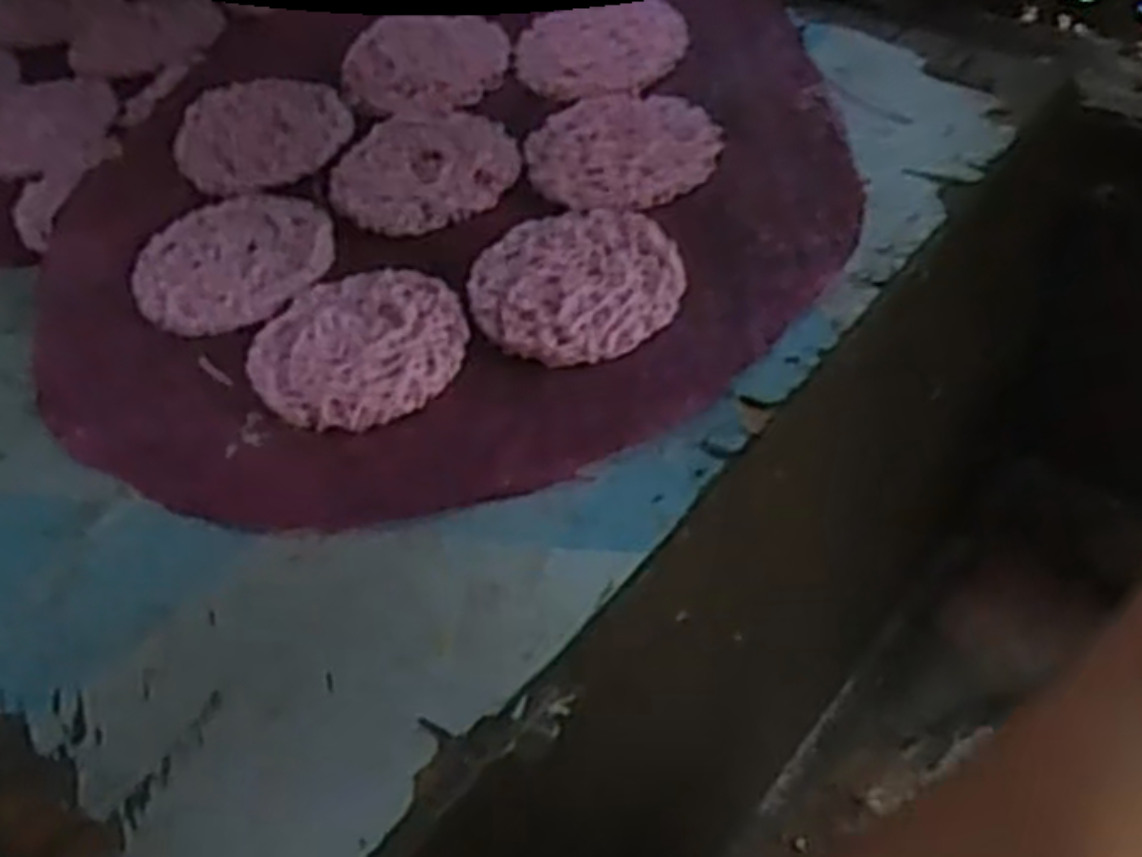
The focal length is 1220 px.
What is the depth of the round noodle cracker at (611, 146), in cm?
51.0
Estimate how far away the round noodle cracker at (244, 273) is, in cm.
50.1
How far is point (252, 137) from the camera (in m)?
0.552
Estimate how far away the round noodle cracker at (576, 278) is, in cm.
45.6
